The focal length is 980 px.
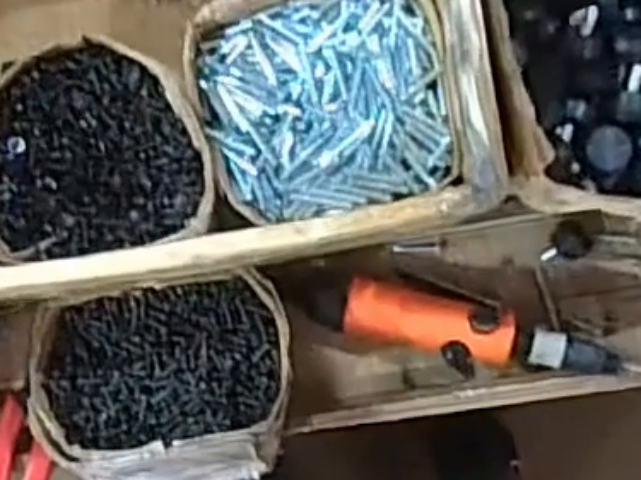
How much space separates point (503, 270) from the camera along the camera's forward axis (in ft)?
2.39

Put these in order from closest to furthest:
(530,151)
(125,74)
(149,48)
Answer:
(530,151)
(125,74)
(149,48)

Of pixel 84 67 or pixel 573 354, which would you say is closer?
pixel 84 67

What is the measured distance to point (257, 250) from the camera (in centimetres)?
52.7

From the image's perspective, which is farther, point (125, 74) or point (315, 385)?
point (315, 385)

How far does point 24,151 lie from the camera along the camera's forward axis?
630 mm

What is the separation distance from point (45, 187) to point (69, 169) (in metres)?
0.02

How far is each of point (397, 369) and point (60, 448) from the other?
0.26 m

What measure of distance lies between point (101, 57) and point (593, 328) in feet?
1.31

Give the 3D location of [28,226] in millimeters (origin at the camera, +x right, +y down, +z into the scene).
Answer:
(-195, -9, 634)

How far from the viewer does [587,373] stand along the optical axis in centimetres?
68.6

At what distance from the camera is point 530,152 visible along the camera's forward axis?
1.831ft

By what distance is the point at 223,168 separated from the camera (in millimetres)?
614

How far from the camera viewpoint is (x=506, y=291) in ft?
2.38

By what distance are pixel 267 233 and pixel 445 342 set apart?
0.22m

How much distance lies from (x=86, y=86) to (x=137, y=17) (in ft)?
0.30

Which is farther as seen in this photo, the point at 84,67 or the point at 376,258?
the point at 376,258

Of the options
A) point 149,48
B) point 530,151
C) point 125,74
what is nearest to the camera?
point 530,151

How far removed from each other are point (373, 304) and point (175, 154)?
7.09 inches

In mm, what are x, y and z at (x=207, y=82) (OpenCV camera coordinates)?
(-74, -102, 630)

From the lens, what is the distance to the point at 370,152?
0.61m

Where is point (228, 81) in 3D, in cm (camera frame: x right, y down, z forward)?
(-6.0, -10.3, 63.1)

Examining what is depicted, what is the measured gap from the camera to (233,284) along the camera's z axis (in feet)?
2.20
